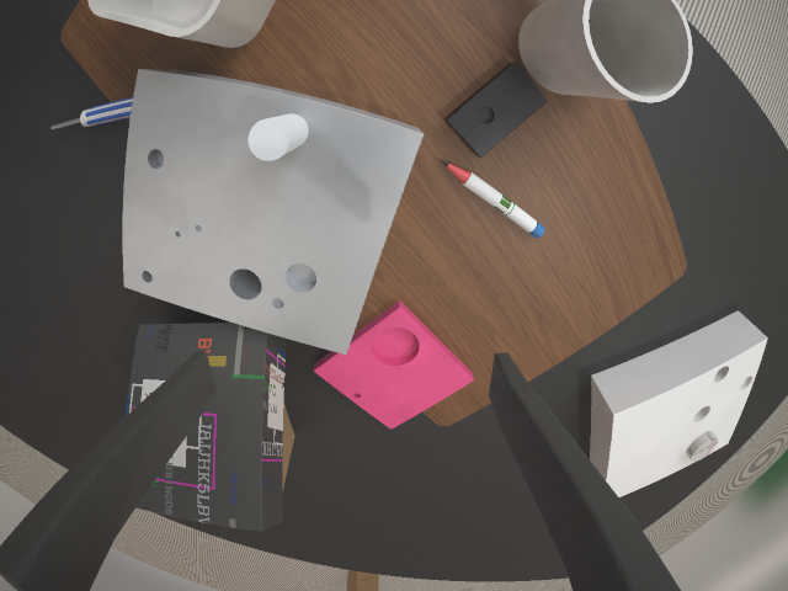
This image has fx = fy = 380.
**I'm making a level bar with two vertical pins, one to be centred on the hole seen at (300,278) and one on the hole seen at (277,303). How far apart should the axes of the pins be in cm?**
3

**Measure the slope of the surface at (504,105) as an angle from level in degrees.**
0

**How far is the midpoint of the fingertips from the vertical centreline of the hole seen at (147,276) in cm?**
16

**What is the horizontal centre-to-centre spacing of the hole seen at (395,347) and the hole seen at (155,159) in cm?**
23

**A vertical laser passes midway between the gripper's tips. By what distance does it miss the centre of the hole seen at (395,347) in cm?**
10

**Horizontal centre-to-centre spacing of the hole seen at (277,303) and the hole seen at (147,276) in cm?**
10

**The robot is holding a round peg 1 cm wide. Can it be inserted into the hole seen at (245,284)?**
Yes.

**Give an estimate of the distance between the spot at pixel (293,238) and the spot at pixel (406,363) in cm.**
15

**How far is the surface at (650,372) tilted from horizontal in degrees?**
90

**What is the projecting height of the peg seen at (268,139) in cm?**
4

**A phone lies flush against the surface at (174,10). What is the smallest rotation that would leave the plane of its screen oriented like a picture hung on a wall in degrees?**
90

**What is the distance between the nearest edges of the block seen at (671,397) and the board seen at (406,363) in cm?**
13

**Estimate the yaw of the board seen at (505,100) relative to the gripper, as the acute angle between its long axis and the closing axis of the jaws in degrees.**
44

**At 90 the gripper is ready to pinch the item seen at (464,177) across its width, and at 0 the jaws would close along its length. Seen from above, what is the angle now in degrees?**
33

